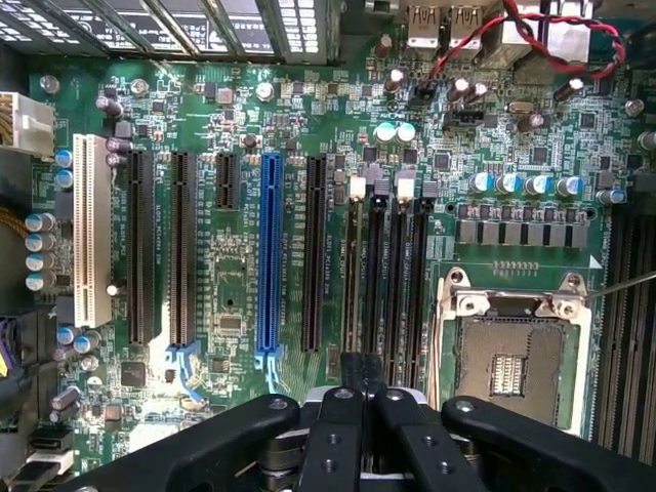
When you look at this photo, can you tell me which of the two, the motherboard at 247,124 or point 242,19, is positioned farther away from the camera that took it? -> motherboard at 247,124
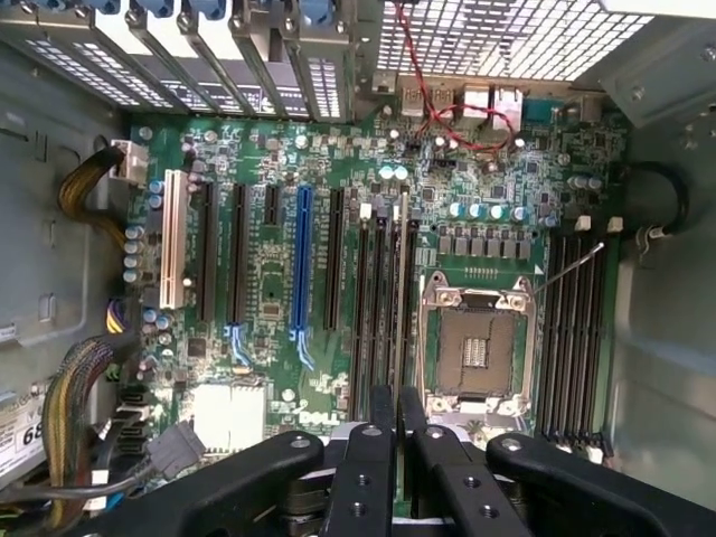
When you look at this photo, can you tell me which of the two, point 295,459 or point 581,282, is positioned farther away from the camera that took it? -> point 581,282
